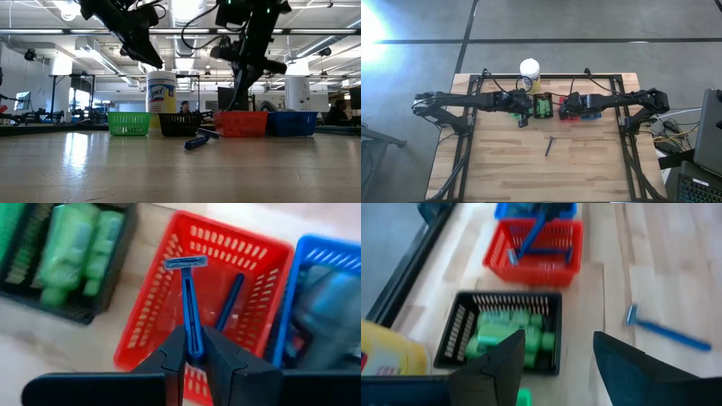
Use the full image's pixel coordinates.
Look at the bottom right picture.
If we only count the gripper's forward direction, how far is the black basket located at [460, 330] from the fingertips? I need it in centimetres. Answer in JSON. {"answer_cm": 14}
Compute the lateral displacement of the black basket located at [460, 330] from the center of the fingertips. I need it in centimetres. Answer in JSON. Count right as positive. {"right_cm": -13}
